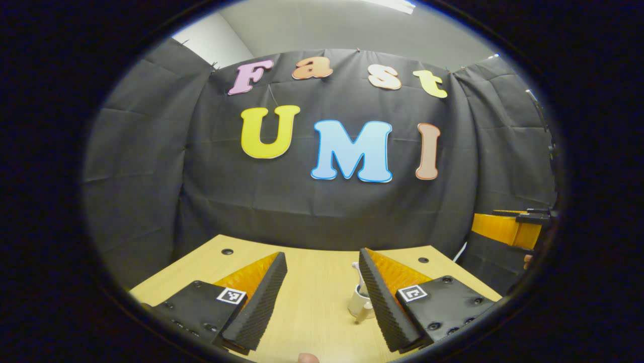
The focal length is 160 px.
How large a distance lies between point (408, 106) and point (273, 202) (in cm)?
74.2

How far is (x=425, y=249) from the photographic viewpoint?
1.928 ft

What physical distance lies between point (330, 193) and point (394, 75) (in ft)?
2.183

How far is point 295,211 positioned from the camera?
0.641m

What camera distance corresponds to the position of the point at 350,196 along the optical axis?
24.29 inches

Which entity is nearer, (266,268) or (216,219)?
(266,268)

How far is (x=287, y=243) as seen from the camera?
660 millimetres

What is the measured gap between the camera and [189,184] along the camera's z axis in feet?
2.173

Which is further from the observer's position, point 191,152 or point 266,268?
point 191,152

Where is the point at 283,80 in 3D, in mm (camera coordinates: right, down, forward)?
(-180, -550, 591)

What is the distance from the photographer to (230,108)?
625mm

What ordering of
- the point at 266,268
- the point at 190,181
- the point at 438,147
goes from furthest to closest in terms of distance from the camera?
the point at 190,181
the point at 438,147
the point at 266,268

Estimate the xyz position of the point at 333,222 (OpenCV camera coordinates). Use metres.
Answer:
(0.047, 0.171, 0.631)

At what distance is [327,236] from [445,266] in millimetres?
550

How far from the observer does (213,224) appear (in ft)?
2.208

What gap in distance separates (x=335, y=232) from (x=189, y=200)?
807 mm

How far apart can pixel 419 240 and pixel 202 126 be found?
127.3 centimetres

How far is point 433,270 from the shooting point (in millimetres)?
431

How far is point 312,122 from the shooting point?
606 millimetres

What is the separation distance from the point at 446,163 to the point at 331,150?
51.1cm

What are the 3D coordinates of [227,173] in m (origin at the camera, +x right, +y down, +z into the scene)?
(-0.429, -0.059, 0.646)

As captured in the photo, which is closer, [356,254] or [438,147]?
[438,147]

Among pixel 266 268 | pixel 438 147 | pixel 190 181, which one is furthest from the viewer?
pixel 190 181
